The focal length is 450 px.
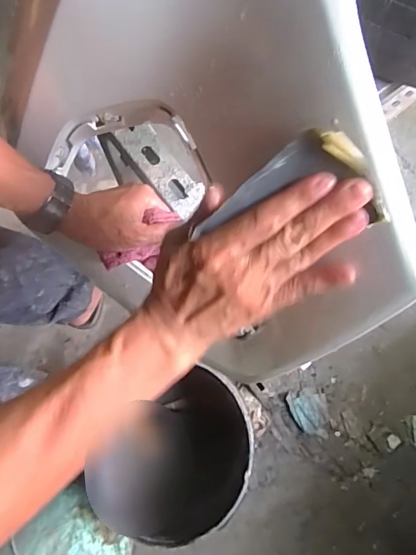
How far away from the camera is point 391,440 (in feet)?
3.878

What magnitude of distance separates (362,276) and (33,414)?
24.0 cm

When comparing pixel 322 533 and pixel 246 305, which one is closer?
pixel 246 305

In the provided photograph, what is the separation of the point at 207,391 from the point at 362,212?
86.0 cm

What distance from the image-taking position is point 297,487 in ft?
3.867

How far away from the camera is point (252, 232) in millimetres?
287

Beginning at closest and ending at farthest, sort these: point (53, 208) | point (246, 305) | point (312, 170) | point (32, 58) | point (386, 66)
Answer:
point (312, 170)
point (246, 305)
point (32, 58)
point (53, 208)
point (386, 66)

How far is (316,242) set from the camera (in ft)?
0.959

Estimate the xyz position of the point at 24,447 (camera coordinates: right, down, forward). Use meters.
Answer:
(-0.114, 0.100, 0.309)

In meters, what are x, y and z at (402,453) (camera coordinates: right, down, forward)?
(0.464, 0.396, 1.170)

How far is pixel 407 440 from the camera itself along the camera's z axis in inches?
46.31

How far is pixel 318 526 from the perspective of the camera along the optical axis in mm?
1150

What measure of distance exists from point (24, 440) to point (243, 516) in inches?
39.04

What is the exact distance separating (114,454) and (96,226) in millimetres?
677

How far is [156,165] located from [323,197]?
0.916 ft

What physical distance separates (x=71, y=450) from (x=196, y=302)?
0.410 ft

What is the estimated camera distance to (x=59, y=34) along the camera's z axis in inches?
15.58

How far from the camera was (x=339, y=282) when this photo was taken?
31.0cm

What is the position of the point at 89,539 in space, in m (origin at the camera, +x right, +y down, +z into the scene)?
(-0.222, 0.471, 0.965)

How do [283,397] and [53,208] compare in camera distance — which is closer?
[53,208]

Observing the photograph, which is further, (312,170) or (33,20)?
(33,20)

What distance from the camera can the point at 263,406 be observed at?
1.204m

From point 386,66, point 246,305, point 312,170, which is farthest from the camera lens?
point 386,66
